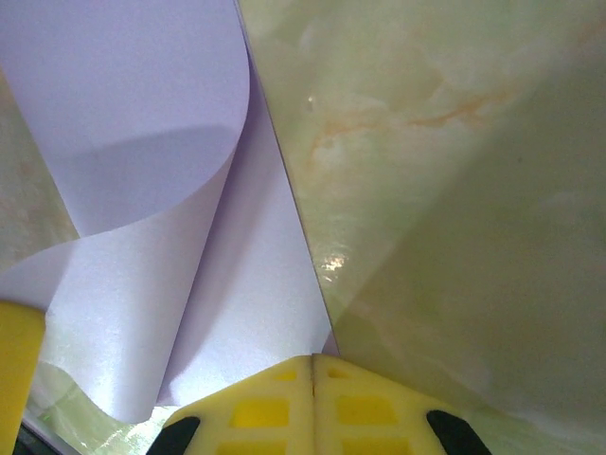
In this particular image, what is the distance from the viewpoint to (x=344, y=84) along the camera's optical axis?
0.064 meters

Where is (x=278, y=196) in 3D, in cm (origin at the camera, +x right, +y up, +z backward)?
(-0.6, 0.7, -8.0)

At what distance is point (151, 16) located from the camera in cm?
8.1

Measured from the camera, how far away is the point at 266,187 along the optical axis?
0.267 ft

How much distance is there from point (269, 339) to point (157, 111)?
64mm

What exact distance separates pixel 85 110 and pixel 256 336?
8.2cm

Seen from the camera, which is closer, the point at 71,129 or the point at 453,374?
the point at 453,374

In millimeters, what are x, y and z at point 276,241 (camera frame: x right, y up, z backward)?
(-7, -3, -85)

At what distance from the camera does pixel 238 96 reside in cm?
7.6

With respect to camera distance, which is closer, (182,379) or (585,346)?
(585,346)

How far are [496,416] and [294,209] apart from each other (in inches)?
2.27

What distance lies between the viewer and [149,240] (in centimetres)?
8.2

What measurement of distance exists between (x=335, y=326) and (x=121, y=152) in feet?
0.250

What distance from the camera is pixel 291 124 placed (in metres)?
0.072

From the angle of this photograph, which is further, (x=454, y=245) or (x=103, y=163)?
(x=103, y=163)

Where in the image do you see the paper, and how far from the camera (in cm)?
(142, 104), 9.2 cm

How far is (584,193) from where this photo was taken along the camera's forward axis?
51 mm

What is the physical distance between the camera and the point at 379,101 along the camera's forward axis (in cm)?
6.2
